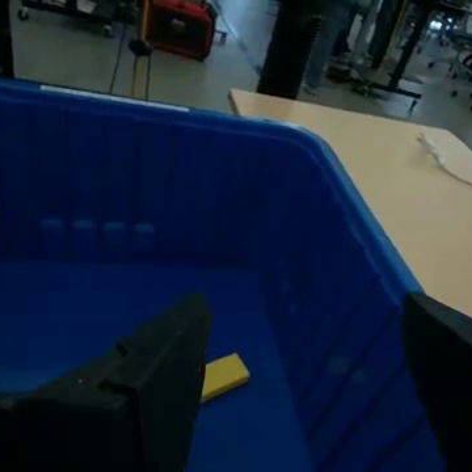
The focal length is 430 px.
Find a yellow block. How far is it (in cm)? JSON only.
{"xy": [222, 376], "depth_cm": 41.5}
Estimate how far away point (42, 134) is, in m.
0.392
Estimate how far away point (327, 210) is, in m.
0.396
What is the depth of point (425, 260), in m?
0.697
